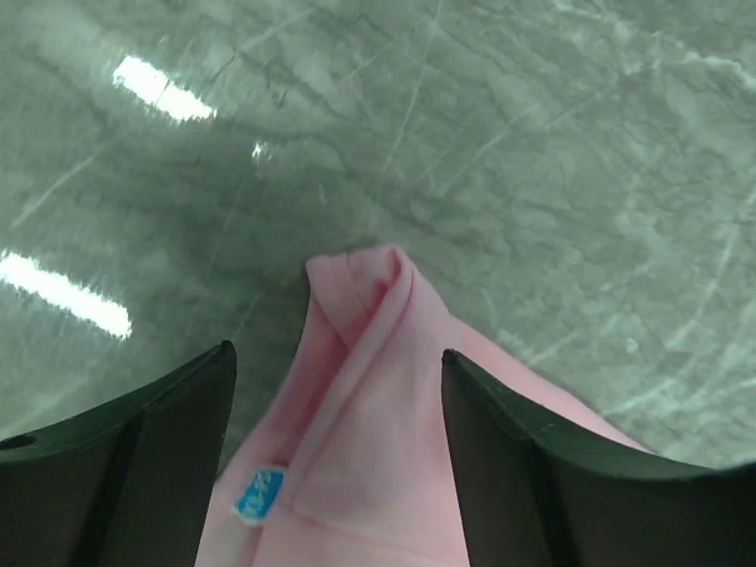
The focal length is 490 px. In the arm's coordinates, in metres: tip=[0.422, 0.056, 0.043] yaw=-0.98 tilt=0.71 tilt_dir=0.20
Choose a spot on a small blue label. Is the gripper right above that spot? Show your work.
Small blue label: at (259, 494)
Going straight down, the gripper lands at: (316, 334)
Offset right in the image ~ -0.022 m
Offset up in the image ~ -0.062 m
Image right, in the arm's axes = (cos(yaw), sin(yaw)) = (cos(-0.98), sin(-0.98)) = (0.557, -0.830)
Image up, in the arm's axes = (-sin(yaw), cos(yaw)) = (0.830, 0.557)
Move = offset right * image right + offset up * image up = -0.022 * (0.557, -0.830) + (-0.062) * (0.830, 0.557) = (-0.064, -0.016) m
New position = tip + move = (0.422, 0.056) + (-0.064, -0.016) = (0.358, 0.040) m
Length of the move = sqrt((-0.064)**2 + (-0.016)**2) = 0.066 m
Lined up (within 0.02 m)? 0.066 >= 0.02, so no
